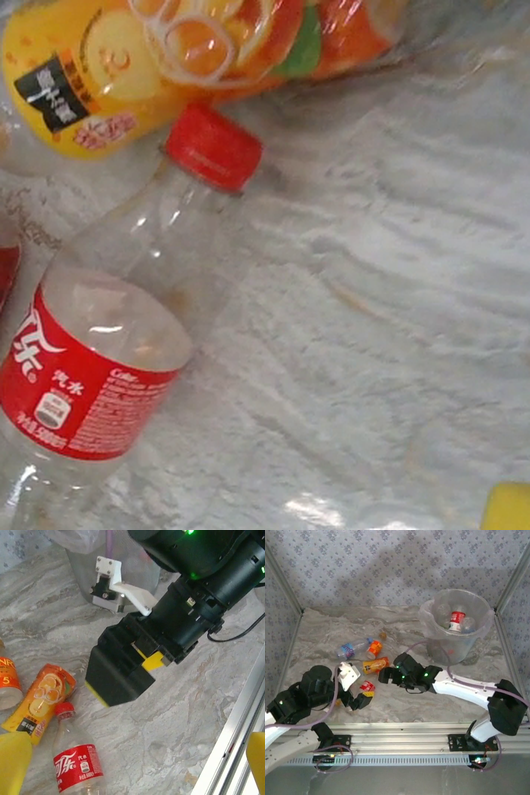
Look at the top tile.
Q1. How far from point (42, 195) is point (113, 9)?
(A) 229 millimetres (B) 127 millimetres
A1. B

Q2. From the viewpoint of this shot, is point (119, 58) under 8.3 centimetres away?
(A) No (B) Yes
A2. A

